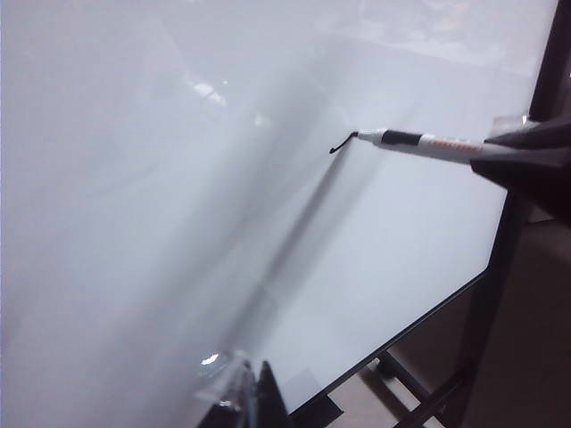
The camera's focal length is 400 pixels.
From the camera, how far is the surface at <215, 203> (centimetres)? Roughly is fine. 27 centimetres
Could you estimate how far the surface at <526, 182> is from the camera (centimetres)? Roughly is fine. 22 centimetres
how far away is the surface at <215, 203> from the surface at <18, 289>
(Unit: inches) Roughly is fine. 5 inches
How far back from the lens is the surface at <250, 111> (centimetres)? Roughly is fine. 25 centimetres
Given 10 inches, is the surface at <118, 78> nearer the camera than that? yes
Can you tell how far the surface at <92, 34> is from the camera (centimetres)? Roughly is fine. 19 centimetres
